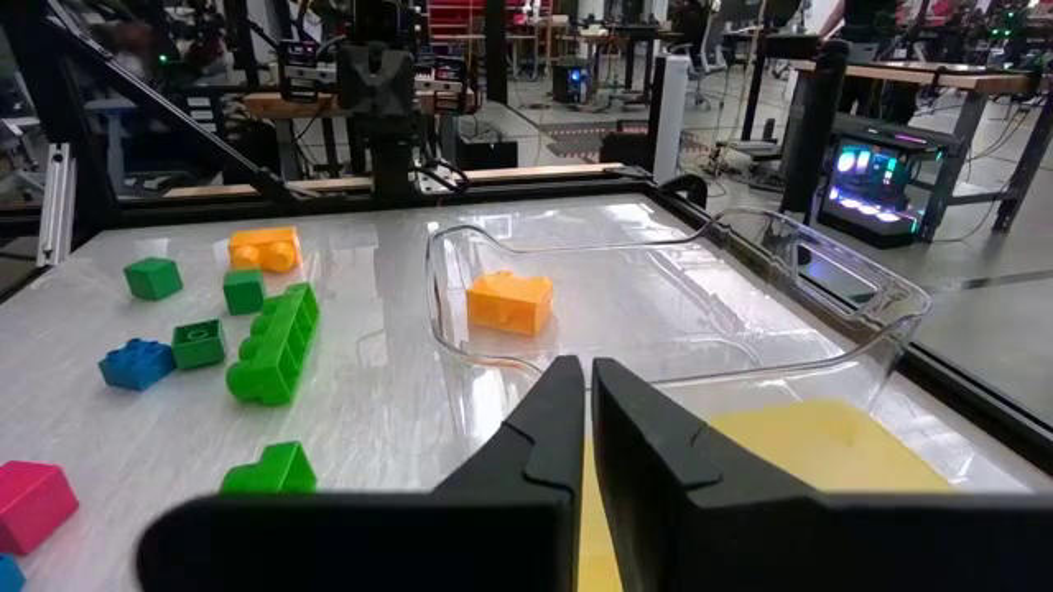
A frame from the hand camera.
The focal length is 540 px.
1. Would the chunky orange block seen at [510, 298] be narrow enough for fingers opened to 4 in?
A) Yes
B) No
A)
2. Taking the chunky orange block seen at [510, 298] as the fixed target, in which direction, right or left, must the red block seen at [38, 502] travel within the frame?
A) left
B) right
B)
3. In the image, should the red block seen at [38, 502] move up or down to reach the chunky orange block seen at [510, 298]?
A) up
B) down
A)
